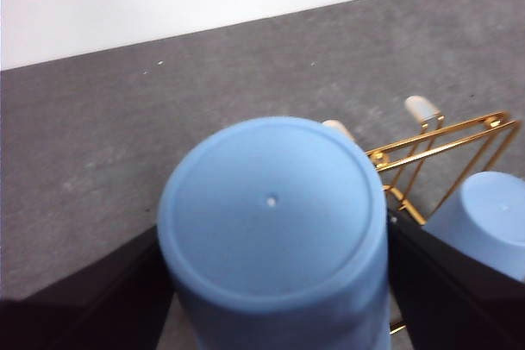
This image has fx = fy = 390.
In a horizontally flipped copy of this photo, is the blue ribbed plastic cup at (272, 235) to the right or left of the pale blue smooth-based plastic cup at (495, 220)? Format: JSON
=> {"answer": "right"}
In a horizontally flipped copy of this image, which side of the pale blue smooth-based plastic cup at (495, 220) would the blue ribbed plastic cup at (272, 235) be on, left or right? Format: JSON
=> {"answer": "right"}
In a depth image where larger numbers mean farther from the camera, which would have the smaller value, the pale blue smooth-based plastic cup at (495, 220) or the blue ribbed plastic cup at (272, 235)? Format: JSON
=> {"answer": "the blue ribbed plastic cup"}
